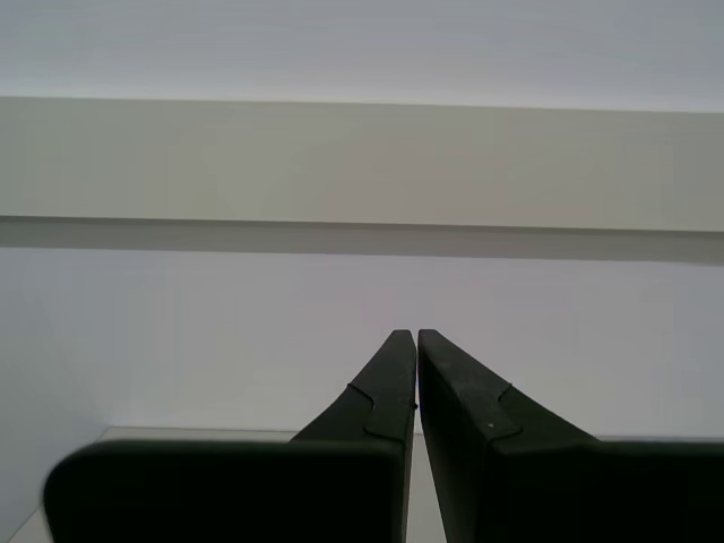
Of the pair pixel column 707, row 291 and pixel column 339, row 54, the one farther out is pixel column 707, row 291.
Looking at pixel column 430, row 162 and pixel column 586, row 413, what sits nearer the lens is pixel column 430, row 162.
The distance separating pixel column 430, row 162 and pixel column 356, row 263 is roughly 0.142 m.
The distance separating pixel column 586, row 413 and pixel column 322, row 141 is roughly 0.484 m.
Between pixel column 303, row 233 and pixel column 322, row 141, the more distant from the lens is pixel column 303, row 233.
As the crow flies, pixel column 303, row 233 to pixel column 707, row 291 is 0.493 m.
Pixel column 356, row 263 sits 0.512 m from the camera.
